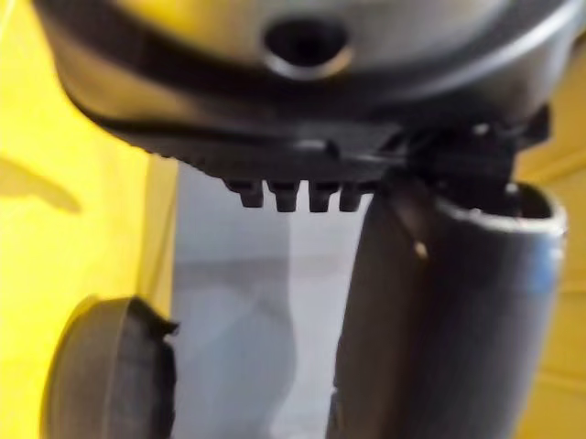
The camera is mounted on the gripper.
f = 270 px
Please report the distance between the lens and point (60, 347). ~184 mm
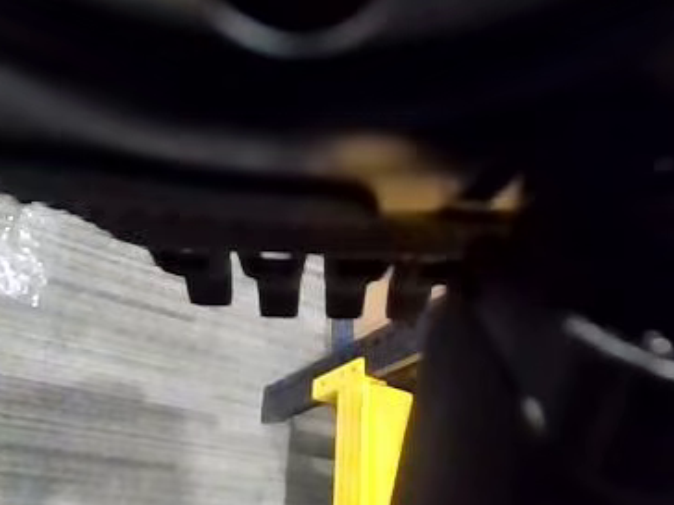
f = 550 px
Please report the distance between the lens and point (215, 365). ~713 mm
